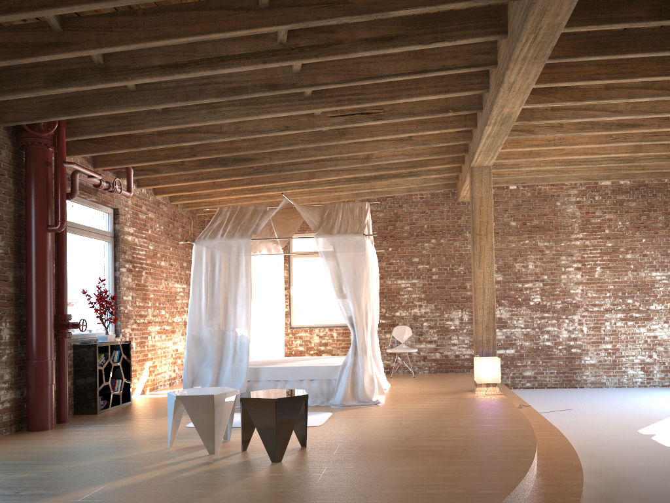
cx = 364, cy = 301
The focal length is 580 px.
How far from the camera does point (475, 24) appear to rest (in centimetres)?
475

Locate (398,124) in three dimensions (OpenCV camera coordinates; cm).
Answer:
(42, -219, 714)

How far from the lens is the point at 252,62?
4907mm

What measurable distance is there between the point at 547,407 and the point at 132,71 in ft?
22.4

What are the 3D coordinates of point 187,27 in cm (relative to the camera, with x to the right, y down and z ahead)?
(-134, -206, 435)

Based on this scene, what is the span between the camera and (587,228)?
34.1 ft

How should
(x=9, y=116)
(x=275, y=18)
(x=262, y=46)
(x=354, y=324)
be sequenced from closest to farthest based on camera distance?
(x=275, y=18), (x=262, y=46), (x=9, y=116), (x=354, y=324)

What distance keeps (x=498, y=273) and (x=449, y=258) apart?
94 cm

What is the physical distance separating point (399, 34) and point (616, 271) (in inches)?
282

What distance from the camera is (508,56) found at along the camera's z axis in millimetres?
4747

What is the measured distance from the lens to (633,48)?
205 inches

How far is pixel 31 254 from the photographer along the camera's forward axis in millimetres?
5951

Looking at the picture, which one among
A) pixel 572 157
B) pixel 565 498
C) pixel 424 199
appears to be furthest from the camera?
pixel 424 199

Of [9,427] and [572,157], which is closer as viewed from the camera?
[9,427]

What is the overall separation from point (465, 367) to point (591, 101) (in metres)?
5.41

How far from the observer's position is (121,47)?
4413 millimetres

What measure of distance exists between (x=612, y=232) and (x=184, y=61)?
8.12m

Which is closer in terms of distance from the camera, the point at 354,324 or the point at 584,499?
the point at 584,499

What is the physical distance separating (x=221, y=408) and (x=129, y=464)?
80 cm

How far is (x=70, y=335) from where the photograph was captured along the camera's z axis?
6454 millimetres

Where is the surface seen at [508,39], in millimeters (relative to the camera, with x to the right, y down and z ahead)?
(1173, -2142, 4726)

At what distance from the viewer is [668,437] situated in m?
6.28

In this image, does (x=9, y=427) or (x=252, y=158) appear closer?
(x=9, y=427)
